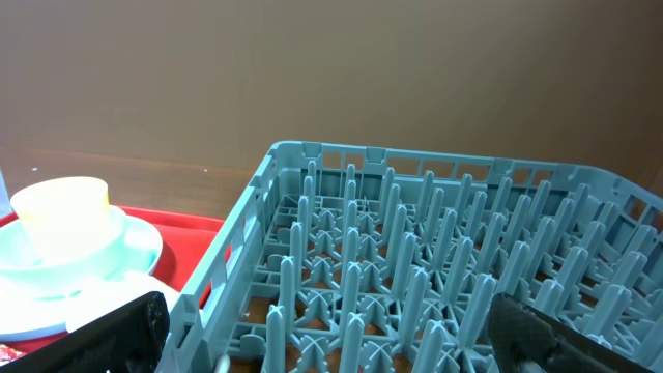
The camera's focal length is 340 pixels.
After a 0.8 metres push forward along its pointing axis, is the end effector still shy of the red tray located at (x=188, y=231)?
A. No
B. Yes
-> A.
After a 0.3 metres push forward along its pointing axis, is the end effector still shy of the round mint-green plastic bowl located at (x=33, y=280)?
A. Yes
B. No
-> B.
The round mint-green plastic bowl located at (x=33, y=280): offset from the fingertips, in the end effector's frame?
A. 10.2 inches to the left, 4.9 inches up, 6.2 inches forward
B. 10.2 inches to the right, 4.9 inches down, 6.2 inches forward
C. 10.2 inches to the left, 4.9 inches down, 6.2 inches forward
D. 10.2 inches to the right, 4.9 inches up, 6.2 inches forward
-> C.
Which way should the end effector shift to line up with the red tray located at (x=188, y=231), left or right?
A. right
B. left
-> B.
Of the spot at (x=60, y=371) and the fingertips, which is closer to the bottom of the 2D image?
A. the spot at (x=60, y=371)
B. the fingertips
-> A.
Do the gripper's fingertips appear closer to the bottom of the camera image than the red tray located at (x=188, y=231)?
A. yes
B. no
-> A.
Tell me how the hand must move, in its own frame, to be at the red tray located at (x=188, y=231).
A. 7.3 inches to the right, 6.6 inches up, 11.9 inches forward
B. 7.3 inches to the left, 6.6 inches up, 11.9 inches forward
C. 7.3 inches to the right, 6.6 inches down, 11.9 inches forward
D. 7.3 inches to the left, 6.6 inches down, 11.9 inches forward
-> D.
